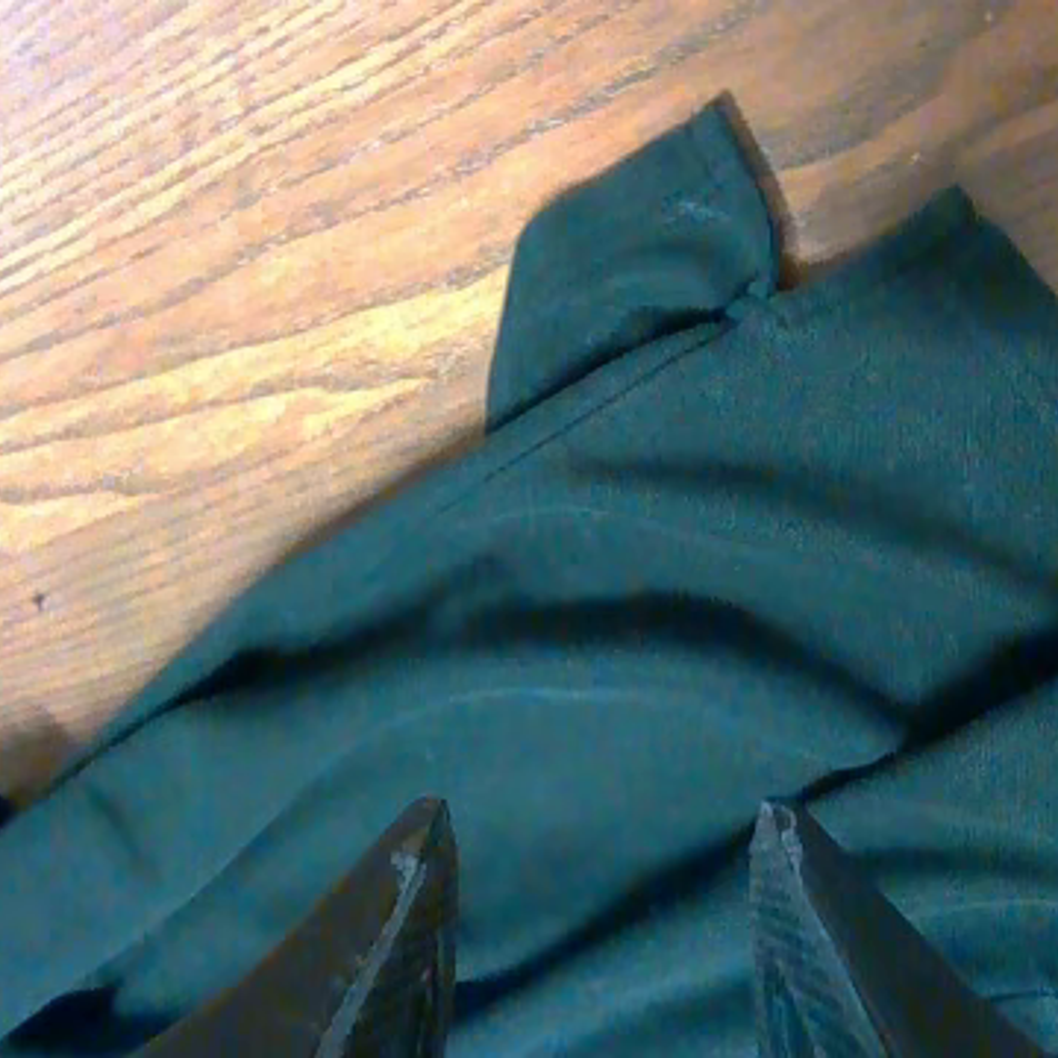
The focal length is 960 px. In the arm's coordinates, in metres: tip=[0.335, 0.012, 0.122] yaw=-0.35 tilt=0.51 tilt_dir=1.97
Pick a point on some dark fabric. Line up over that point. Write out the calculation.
Dark fabric: at (821, 562)
Going straight down, the gripper lands at: (812, 645)
Gap right in the picture ≈ 0.001 m
Gap up in the picture ≈ 0.020 m
Picture right, in the arm's axes = (cos(yaw), sin(yaw)) = (cos(-0.35), sin(-0.35)) = (0.939, -0.343)
Picture up, in the arm's axes = (-sin(yaw), cos(yaw)) = (0.343, 0.939)
Move = gap right × picture right + gap up × picture up = 0.001 × (0.939, -0.343) + 0.020 × (0.343, 0.939) = (0.008, 0.018) m
New position = tip + move = (0.335, 0.012) + (0.008, 0.018) = (0.343, 0.030) m
Distance to move = √(0.008² + 0.018²) = 0.01970 m
Lined up before the move (within 0.02 m)? 0.01970 < 0.02, so yes
